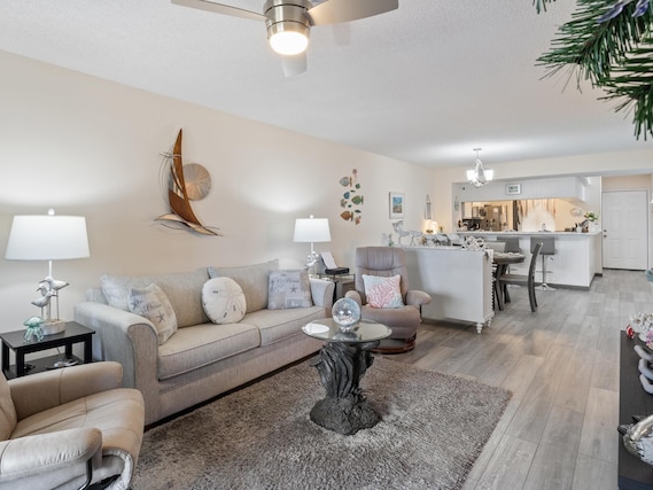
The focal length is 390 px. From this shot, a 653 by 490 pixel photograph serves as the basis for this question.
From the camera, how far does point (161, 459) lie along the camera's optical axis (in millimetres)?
2138

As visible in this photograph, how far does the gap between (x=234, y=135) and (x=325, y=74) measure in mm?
1430

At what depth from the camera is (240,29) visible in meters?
2.31

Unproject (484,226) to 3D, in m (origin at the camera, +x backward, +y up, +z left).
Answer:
(-9.62, 0.45, -3.89)

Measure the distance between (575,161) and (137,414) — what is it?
7360mm

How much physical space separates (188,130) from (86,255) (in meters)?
1.64

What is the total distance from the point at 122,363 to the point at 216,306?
93cm

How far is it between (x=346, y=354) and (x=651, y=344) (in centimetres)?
175

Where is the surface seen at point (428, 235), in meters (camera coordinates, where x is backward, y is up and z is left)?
(-5.70, 0.13, -1.49)

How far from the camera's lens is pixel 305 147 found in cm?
497

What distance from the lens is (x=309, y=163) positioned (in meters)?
5.02

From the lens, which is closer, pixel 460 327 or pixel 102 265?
pixel 102 265

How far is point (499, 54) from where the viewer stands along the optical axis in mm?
2723

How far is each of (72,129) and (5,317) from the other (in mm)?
1425

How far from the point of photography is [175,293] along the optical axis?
125 inches

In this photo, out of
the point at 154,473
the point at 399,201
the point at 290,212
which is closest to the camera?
the point at 154,473

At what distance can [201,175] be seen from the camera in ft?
12.1

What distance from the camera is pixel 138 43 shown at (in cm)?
245

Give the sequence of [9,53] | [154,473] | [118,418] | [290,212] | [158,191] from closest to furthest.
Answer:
[118,418] < [154,473] < [9,53] < [158,191] < [290,212]

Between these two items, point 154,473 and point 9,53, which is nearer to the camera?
point 154,473

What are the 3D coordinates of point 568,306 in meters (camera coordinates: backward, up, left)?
(-5.85, -0.92, -3.60)

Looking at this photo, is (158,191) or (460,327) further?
(460,327)

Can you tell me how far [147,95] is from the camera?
331cm
